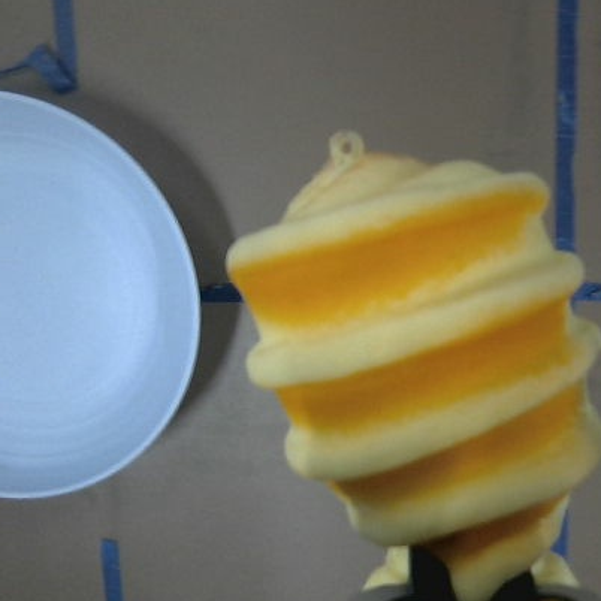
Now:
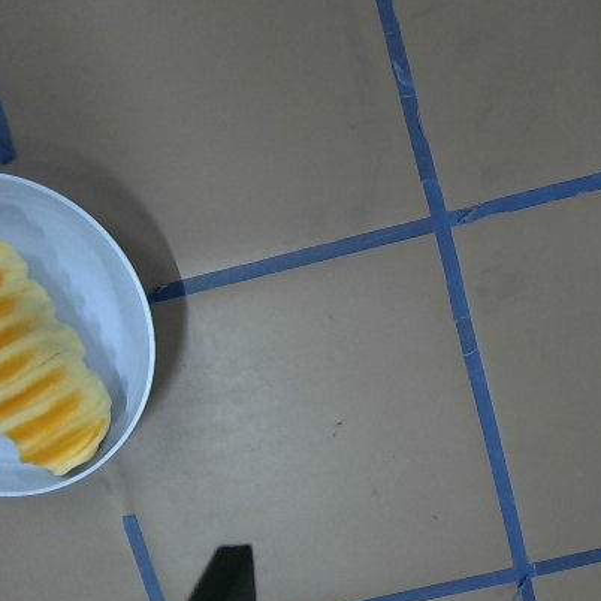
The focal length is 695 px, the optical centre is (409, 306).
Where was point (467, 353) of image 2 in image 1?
hidden
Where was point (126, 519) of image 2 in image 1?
[105, 543]
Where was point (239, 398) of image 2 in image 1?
[274, 436]
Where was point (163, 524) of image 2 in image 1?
[147, 557]
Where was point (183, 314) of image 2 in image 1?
[233, 325]
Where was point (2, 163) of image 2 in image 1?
[57, 92]
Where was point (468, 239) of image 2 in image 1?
[592, 320]
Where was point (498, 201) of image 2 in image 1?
out of view
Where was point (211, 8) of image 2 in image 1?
out of view
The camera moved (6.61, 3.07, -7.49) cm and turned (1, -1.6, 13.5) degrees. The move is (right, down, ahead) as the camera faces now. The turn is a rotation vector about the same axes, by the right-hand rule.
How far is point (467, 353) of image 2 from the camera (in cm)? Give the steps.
Match in image 1: hidden, so can't triangulate
Depth by eye ≈ 43.8 cm
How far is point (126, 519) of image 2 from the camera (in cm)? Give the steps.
Match in image 1: (105, 543)
Lens distortion: small
Without the rotation = (105, 543) rotated by (-1, 1.6, -13.5) degrees = (190, 616)
Shift in y = 616 − 519 = 97 px
Pixels from centre = 616 − 306 = 310 px
Depth = (focal length × move down − pixels from centre × move ahead) / shift = (695 × 3.07 − 310 × (-7.49)) / 97 = (2133.65 − (-2321.9)) / 97 = 4455.55 / 97 = 45.9 cm
